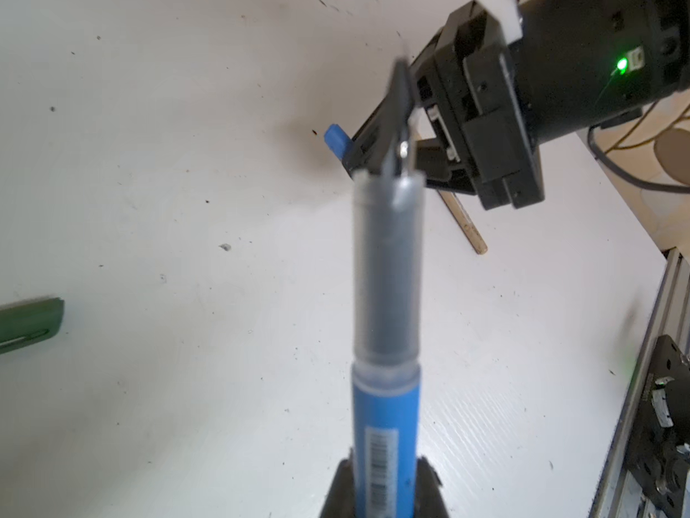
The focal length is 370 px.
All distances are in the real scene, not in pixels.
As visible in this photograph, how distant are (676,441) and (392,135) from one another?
46.8cm

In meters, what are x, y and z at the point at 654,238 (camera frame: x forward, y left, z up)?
(0.566, -0.517, 0.033)

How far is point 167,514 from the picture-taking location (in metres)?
0.179

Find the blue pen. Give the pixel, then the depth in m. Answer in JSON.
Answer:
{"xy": [386, 399], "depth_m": 0.058}

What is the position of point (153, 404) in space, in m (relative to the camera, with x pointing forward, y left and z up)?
(0.195, 0.093, -0.068)

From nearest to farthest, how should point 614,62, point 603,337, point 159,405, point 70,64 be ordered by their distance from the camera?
1. point 614,62
2. point 159,405
3. point 70,64
4. point 603,337

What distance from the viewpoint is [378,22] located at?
0.411 metres

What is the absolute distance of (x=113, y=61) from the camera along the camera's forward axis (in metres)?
0.259

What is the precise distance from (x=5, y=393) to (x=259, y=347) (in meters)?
0.108

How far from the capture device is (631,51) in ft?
0.415

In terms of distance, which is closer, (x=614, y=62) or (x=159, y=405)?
(x=614, y=62)

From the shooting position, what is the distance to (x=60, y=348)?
19.0cm

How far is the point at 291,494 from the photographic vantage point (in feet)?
0.662

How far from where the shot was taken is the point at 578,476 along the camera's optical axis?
0.940 ft

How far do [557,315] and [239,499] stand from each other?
1.043 feet

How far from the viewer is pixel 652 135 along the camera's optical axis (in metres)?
0.520

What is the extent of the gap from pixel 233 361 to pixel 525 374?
0.239 meters

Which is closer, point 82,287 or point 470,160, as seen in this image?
point 470,160
